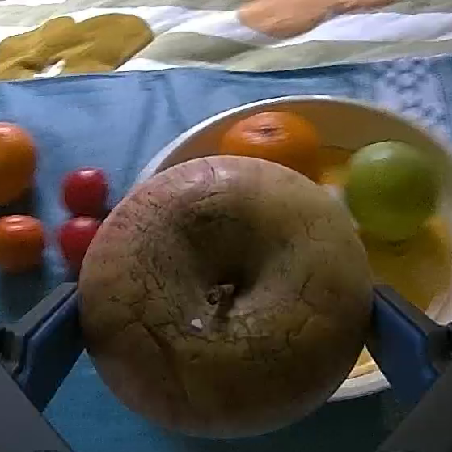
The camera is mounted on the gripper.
the small green fruit at pixel (394, 184) span across: 5 cm.
the big wrinkled brown apple width (real): 6 cm.
